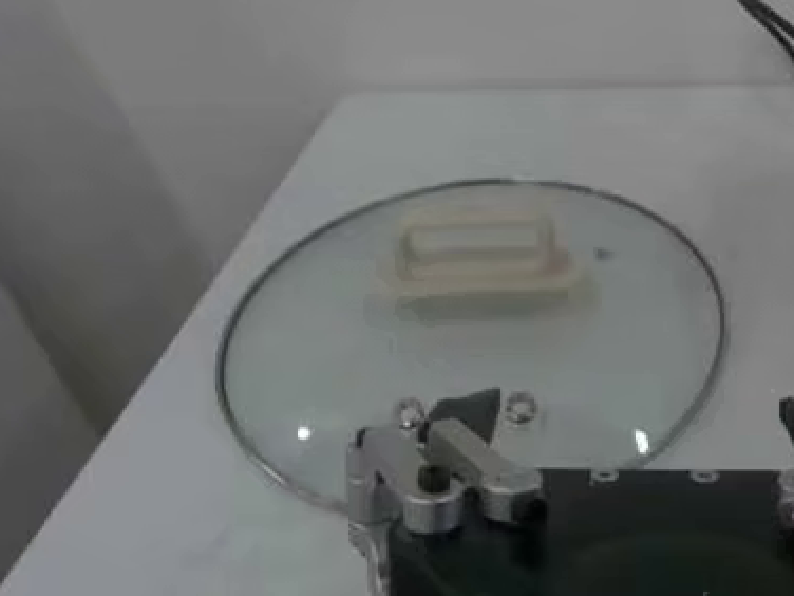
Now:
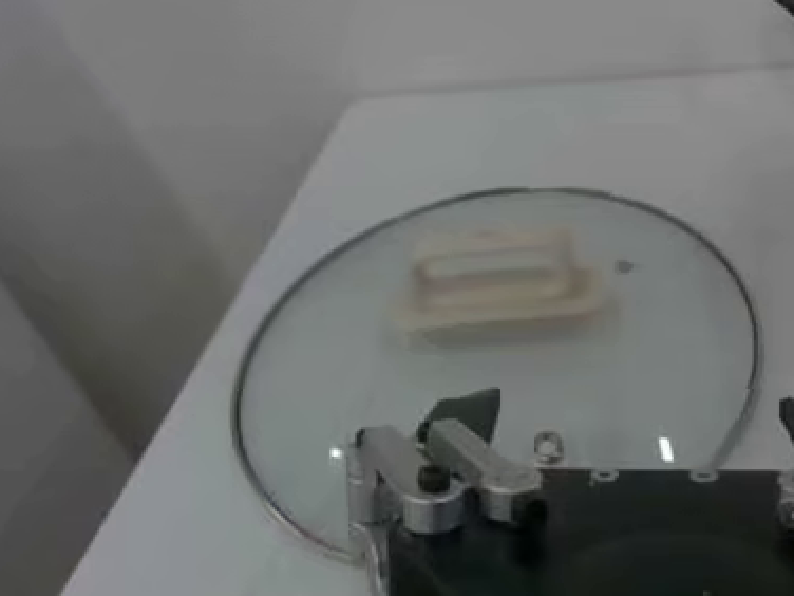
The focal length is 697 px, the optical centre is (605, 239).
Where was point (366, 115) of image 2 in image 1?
[356, 105]
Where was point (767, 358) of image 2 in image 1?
[733, 340]
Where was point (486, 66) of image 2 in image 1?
[476, 65]
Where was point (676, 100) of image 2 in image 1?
[657, 106]
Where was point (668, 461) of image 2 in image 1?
[636, 427]
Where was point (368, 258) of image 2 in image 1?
[354, 236]
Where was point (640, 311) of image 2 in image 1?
[615, 293]
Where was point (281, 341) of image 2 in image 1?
[267, 308]
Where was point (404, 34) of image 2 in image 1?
[397, 30]
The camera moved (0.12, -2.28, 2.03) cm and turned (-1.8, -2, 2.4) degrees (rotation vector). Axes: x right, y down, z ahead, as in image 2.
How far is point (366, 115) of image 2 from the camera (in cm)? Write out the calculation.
In image 1: (356, 105)
Lens distortion: small
With the camera's turn undone = (356, 105) rotated by (1.8, 2, -2.4) degrees = (376, 94)
Shift in y = 94 - 115 = -21 px
Pixels from centre = 94 - 239 = -145 px
Depth = (focal length * move down - pixels from centre * move ahead) / shift = (697 * (-2.28) - (-145) * 2.03) / (-21) = (-1589.16 - (-294.35)) / (-21) = -1294.81 / (-21) = 61.7 cm
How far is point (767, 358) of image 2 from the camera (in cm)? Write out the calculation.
In image 1: (733, 340)
Lens distortion: small
With the camera's turn undone = (733, 340) rotated by (1.8, 2, -2.4) degrees = (761, 312)
Shift in y = 312 - 358 = -46 px
Pixels from centre = 312 - 239 = 73 px
Depth = (focal length * move down - pixels from centre * move ahead) / shift = (697 * (-2.28) - 73 * 2.03) / (-46) = (-1589.16 - 148.19) / (-46) = -1737.35 / (-46) = 37.8 cm
